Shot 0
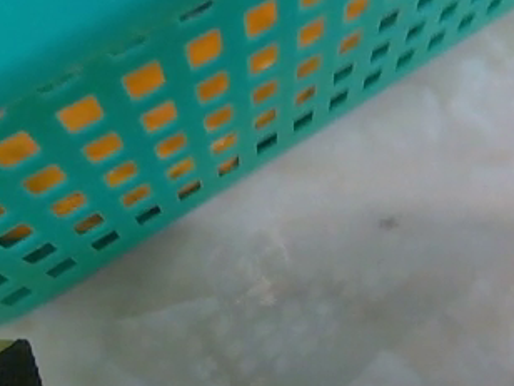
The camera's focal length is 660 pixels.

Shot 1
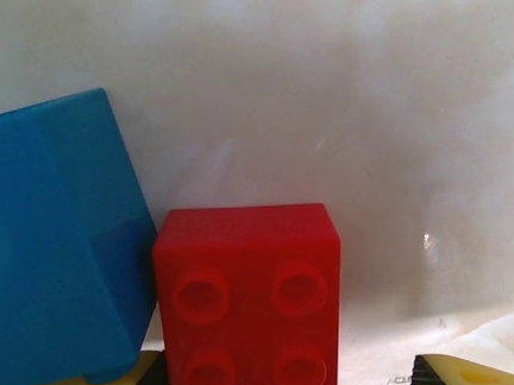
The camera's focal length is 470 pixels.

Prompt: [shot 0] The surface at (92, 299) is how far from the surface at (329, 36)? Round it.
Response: Approximately 9 centimetres.

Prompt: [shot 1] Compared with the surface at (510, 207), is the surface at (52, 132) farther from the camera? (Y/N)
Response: N

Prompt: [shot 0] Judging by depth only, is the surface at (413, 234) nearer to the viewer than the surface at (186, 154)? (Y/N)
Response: N

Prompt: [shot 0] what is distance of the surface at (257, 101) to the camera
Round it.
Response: Maybe 13 centimetres.

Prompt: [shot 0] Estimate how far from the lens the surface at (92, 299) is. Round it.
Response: About 17 centimetres from the camera.

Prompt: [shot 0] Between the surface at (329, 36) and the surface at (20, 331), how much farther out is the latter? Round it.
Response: By about 4 centimetres.

